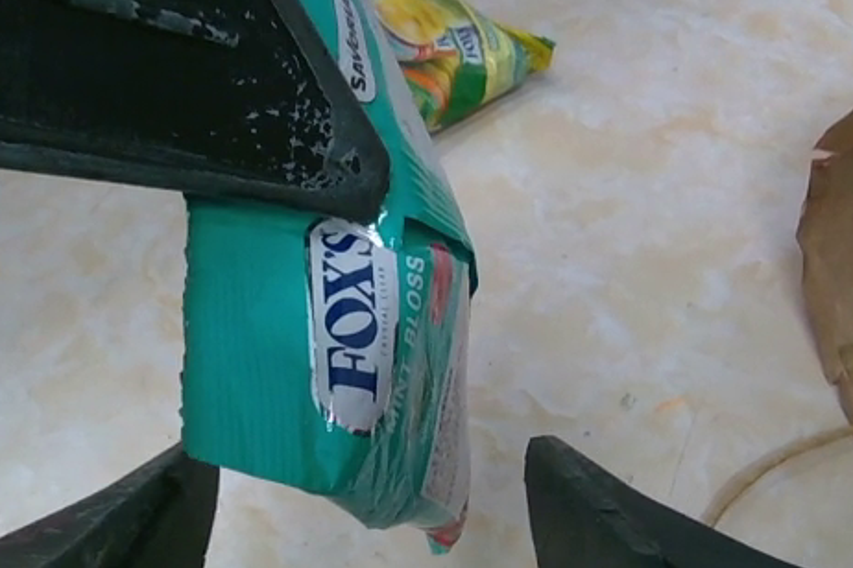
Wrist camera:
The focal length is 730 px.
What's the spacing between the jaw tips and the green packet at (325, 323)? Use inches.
About 1.8 in
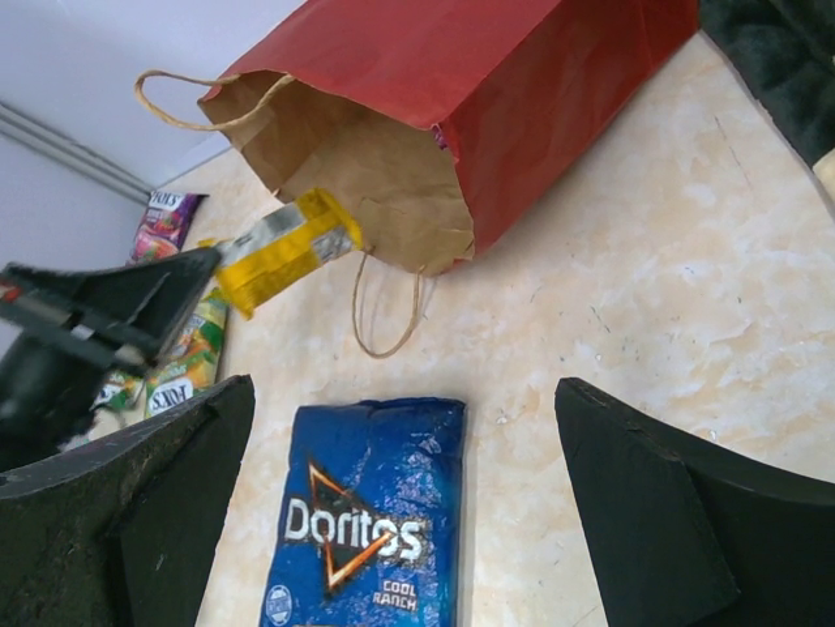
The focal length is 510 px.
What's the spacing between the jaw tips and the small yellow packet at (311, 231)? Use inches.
About 10.2 in
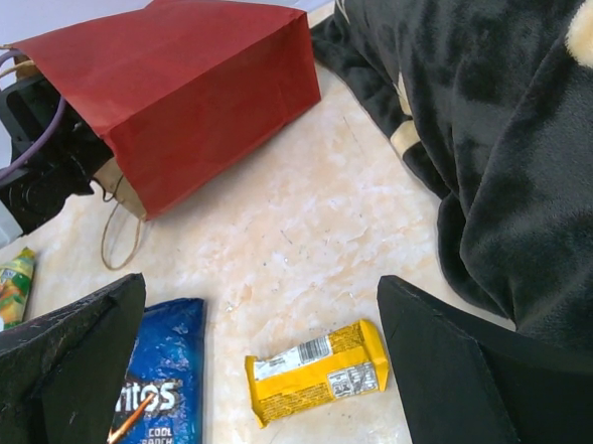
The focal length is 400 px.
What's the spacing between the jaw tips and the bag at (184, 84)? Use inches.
About 11.1 in
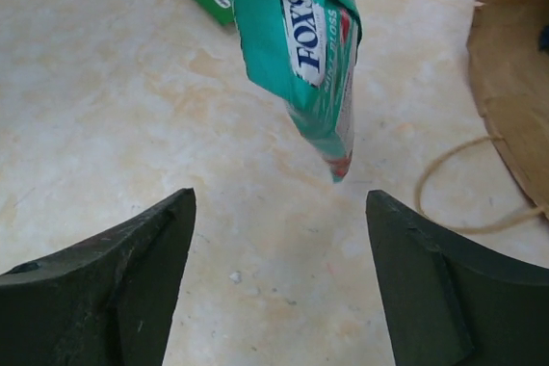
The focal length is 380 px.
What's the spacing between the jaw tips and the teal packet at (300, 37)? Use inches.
About 2.5 in
